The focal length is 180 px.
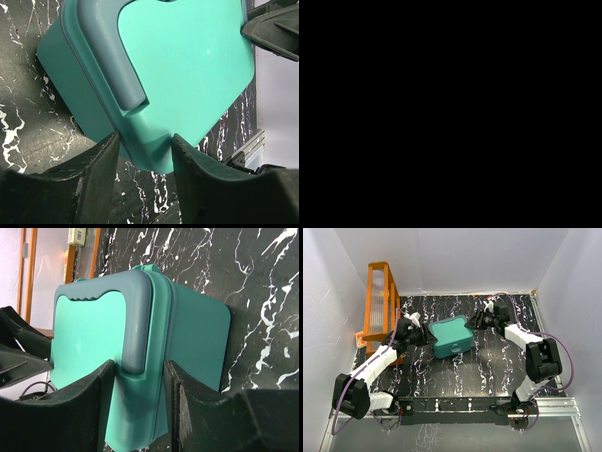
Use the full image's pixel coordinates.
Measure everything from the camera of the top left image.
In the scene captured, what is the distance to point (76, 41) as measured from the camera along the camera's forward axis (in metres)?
0.109

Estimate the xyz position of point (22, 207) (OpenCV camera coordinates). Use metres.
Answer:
(-0.027, 0.021, 0.040)

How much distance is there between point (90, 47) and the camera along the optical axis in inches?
4.21

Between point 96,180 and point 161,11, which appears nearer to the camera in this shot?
point 96,180

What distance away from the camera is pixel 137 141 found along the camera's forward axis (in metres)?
0.134

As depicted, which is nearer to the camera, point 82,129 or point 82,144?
point 82,129

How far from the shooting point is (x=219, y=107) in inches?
7.57

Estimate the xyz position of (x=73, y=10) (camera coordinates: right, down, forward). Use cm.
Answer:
(-4.1, -5.7, 10.1)

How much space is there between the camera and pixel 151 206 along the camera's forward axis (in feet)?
1.183

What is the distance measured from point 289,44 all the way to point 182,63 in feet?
0.528

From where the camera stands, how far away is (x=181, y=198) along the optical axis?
100 millimetres

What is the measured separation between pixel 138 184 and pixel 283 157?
65.9 centimetres

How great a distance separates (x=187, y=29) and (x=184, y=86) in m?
0.047

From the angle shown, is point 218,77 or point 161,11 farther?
point 218,77

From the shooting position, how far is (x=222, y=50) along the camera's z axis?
0.613ft

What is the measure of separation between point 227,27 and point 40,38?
21.3 centimetres

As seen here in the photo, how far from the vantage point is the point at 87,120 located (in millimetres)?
193
